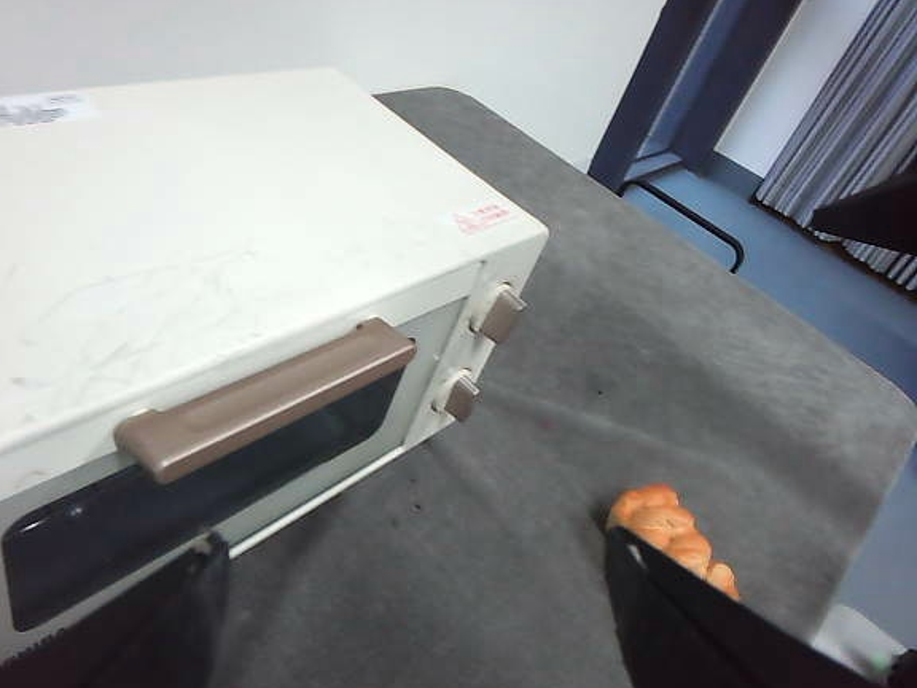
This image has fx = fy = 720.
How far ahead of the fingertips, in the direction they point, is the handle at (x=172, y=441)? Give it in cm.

About 13 centimeters.

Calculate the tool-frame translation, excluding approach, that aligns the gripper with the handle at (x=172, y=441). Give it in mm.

Left: 91 millimeters and down: 43 millimeters.

